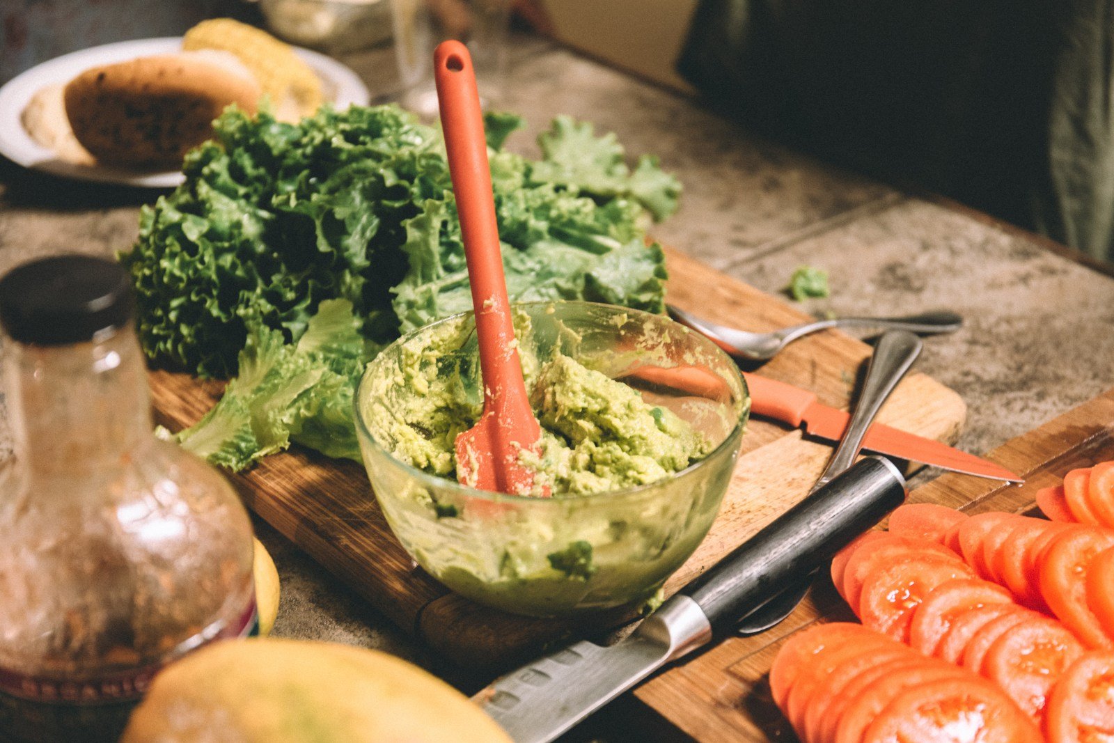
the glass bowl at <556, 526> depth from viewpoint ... 69cm
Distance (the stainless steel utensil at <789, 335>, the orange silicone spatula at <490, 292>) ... 26cm
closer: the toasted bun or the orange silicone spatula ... the orange silicone spatula
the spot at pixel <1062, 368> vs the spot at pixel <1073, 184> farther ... the spot at pixel <1073, 184>
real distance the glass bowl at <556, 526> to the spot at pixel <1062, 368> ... 43cm
